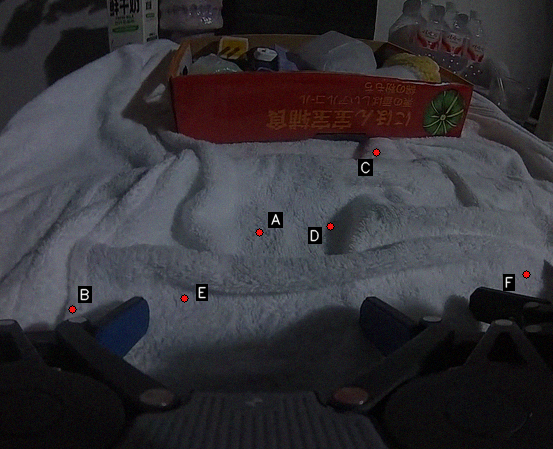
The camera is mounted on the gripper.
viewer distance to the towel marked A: 206 mm
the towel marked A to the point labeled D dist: 48 mm
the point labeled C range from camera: 297 mm
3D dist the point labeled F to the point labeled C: 175 mm
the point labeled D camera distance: 217 mm
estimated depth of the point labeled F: 181 mm
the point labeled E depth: 158 mm
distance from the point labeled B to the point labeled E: 58 mm
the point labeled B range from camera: 136 mm
